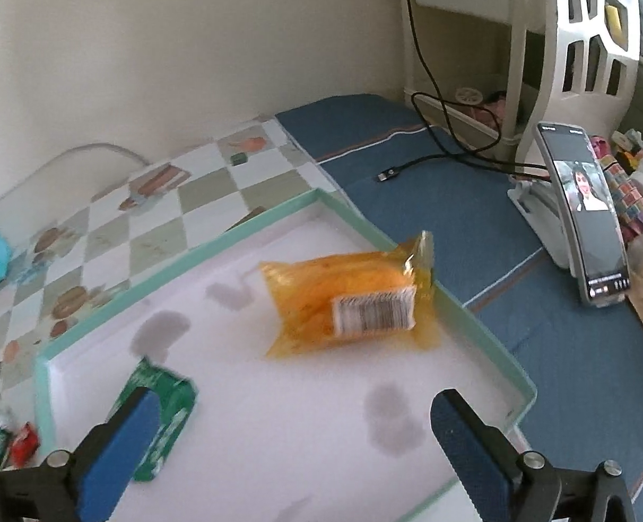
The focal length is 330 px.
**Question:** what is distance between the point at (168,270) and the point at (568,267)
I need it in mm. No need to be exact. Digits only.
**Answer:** 341

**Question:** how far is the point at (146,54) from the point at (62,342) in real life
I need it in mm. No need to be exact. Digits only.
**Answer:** 362

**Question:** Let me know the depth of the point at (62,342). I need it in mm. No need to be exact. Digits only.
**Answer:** 203

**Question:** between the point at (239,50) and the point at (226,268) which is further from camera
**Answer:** point at (239,50)

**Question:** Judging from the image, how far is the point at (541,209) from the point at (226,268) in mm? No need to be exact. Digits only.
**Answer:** 311

